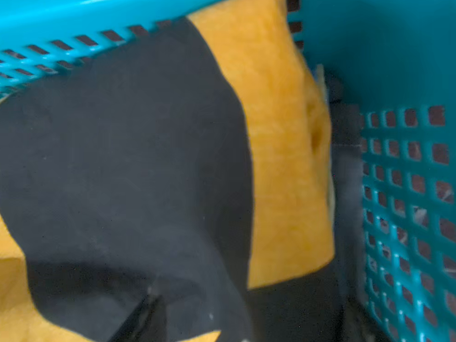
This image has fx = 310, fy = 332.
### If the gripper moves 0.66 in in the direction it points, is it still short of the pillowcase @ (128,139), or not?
Yes

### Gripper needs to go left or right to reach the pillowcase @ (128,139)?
Left

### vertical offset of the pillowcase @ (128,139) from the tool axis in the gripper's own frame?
Up 1.3 in

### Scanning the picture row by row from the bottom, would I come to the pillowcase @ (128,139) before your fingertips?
No

